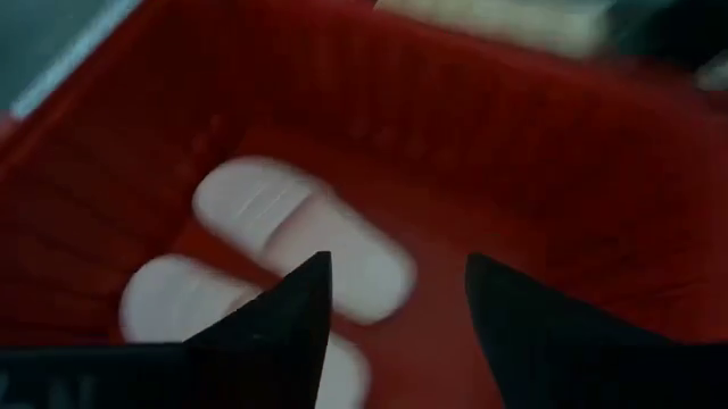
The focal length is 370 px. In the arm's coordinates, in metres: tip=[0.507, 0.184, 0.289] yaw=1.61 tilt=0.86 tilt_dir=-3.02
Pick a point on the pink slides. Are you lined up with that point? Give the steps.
Pink slides: at (284, 232)
Spot straight below the gripper: (404, 368)
Error right in the image ≈ -0.110 m
Error up in the image ≈ 0.118 m
Image right, in the arm's axes = (cos(yaw), sin(yaw)) = (cos(1.61), sin(1.61)) = (-0.039, 0.999)
Image up, in the arm's axes = (-sin(yaw), cos(yaw)) = (-0.999, -0.039)
Move = error right × image right + error up × image up = -0.110 × (-0.039, 0.999) + 0.118 × (-0.999, -0.039) = (-0.114, -0.114) m
Goal = tip + move = (0.507, 0.184) + (-0.114, -0.114) = (0.393, 0.070) m
Distance to move = √((-0.114)² + (-0.114)²) = 0.161 m
Lined up (within 0.02 m)? 0.161 ≥ 0.02, so no
